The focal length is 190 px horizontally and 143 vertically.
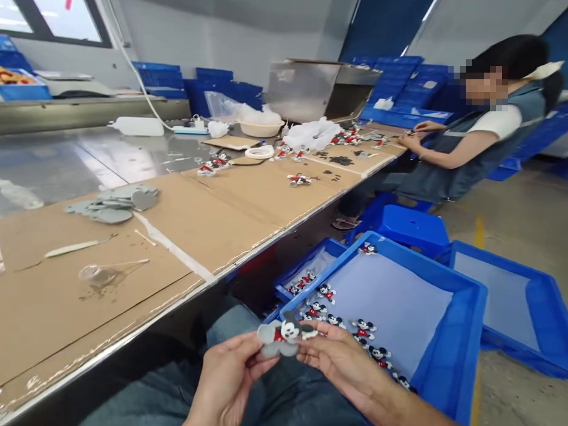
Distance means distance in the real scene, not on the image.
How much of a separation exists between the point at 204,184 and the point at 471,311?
3.221ft

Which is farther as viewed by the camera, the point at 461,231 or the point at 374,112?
the point at 461,231

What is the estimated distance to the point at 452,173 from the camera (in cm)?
100.8

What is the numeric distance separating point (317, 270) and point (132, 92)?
163.1 cm

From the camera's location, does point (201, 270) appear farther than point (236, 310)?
No

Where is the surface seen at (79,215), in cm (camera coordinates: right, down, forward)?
(-44.8, 0.7, 36.0)

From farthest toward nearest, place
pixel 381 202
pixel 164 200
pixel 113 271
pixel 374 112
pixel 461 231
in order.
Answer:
pixel 461 231 > pixel 374 112 > pixel 381 202 > pixel 164 200 > pixel 113 271

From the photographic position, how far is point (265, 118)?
923 millimetres

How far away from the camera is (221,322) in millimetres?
415

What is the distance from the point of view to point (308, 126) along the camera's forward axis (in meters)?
0.872

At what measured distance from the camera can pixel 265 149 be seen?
766 millimetres

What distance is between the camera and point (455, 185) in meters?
1.037

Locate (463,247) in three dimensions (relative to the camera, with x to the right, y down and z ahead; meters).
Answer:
(1.014, 0.262, 1.219)

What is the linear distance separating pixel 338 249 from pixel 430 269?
0.341 m

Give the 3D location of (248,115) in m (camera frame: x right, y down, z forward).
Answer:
(-0.180, -0.632, 0.904)

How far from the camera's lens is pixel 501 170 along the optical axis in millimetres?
1539

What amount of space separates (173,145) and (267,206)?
80.6cm

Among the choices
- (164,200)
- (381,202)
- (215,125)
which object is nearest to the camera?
(164,200)

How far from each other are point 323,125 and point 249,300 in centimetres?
119.4

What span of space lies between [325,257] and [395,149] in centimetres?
79.5

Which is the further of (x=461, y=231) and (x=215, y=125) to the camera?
(x=461, y=231)

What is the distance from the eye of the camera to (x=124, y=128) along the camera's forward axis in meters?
0.737

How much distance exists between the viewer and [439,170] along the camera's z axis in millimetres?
1045
